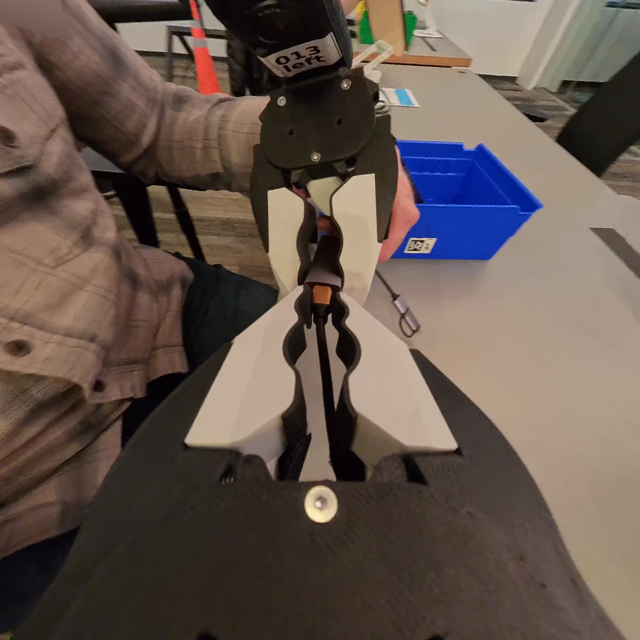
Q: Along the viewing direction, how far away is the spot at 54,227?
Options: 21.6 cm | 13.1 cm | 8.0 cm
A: 21.6 cm
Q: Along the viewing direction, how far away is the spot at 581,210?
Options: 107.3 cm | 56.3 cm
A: 56.3 cm
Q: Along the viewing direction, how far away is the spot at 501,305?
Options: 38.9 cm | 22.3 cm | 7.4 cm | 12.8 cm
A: 38.9 cm
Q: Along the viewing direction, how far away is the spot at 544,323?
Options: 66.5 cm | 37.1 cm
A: 37.1 cm
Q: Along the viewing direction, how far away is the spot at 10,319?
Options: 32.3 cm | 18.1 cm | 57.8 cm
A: 18.1 cm
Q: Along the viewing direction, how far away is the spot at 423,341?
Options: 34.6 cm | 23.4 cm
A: 34.6 cm
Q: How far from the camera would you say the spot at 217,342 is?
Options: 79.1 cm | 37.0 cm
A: 37.0 cm
